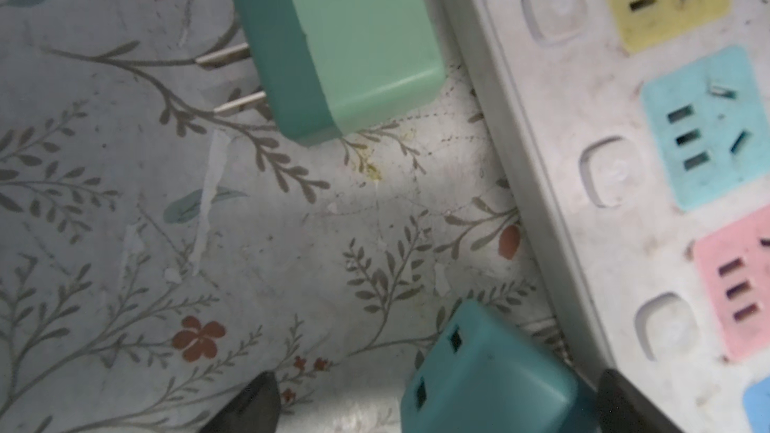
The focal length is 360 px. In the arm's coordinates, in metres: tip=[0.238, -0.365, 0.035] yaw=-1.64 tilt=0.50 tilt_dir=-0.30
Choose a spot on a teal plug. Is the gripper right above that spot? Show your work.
Teal plug: at (489, 414)
Spot straight below the gripper: (433, 394)
Error right in the picture ≈ 0.014 m
Error up in the picture ≈ -0.005 m
Picture right, in the arm's axes = (cos(yaw), sin(yaw)) = (cos(-1.64), sin(-1.64)) = (-0.069, -0.998)
Picture up, in the arm's axes = (-sin(yaw), cos(yaw)) = (0.998, -0.069)
Move = error right · picture right + error up · picture up = 0.014 · (-0.069, -0.998) + (-0.005) · (0.998, -0.069) = (-0.006, -0.014) m
Goal = tip + move = (0.238, -0.365) + (-0.006, -0.014) = (0.232, -0.379) m
Distance to move = √((-0.006)² + (-0.014)²) = 0.015 m
Lined up (within 0.02 m)? 0.015 < 0.02, so yes
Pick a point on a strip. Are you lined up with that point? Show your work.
Strip: at (543, 92)
Spot straight below the gripper: (433, 394)
Error right in the picture ≈ 0.028 m
Error up in the picture ≈ 0.074 m
Picture right, in the arm's axes = (cos(yaw), sin(yaw)) = (cos(-1.64), sin(-1.64)) = (-0.069, -0.998)
Picture up, in the arm's axes = (-sin(yaw), cos(yaw)) = (0.998, -0.069)
Move = error right · picture right + error up · picture up = 0.028 · (-0.069, -0.998) + 0.074 · (0.998, -0.069) = (0.072, -0.033) m
Goal = tip + move = (0.238, -0.365) + (0.072, -0.033) = (0.310, -0.398) m
Distance to move = √(0.072² + (-0.033)²) = 0.079 m
Lined up (within 0.02 m)? 0.079 ≥ 0.02, so no
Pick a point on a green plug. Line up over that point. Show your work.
Green plug: at (347, 37)
Spot straight below the gripper: (433, 394)
Error right in the picture ≈ -0.022 m
Error up in the picture ≈ 0.087 m
Picture right, in the arm's axes = (cos(yaw), sin(yaw)) = (cos(-1.64), sin(-1.64)) = (-0.069, -0.998)
Picture up, in the arm's axes = (-sin(yaw), cos(yaw)) = (0.998, -0.069)
Move = error right · picture right + error up · picture up = -0.022 · (-0.069, -0.998) + 0.087 · (0.998, -0.069) = (0.088, 0.016) m
Goal = tip + move = (0.238, -0.365) + (0.088, 0.016) = (0.326, -0.349) m
Distance to move = √(0.088² + 0.016²) = 0.089 m
Lined up already (within 0.02 m)? 0.089 ≥ 0.02, so no
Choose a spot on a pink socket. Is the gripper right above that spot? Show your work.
Pink socket: at (756, 278)
Spot straight below the gripper: (433, 394)
Error right in the picture ≈ 0.089 m
Error up in the picture ≈ 0.028 m
Picture right, in the arm's axes = (cos(yaw), sin(yaw)) = (cos(-1.64), sin(-1.64)) = (-0.069, -0.998)
Picture up, in the arm's axes = (-sin(yaw), cos(yaw)) = (0.998, -0.069)
Move = error right · picture right + error up · picture up = 0.089 · (-0.069, -0.998) + 0.028 · (0.998, -0.069) = (0.022, -0.091) m
Goal = tip + move = (0.238, -0.365) + (0.022, -0.091) = (0.260, -0.456) m
Distance to move = √(0.022² + (-0.091)²) = 0.094 m
Lined up (within 0.02 m)? 0.094 ≥ 0.02, so no
